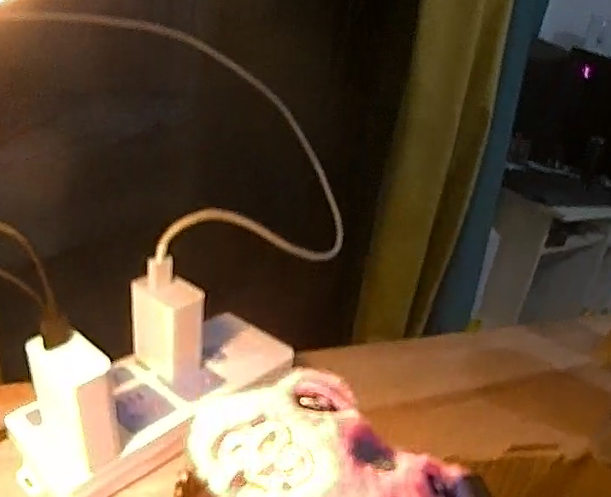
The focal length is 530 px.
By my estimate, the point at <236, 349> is 34.6 cm from the camera.
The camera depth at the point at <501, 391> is 38.2 cm.
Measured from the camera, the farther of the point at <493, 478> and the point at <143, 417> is the point at <143, 417>.
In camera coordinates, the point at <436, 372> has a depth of 39.7 cm.
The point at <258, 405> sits 11.1 cm from the camera.
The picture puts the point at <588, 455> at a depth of 22.0 cm.
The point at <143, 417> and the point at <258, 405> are 18.8 cm apart.
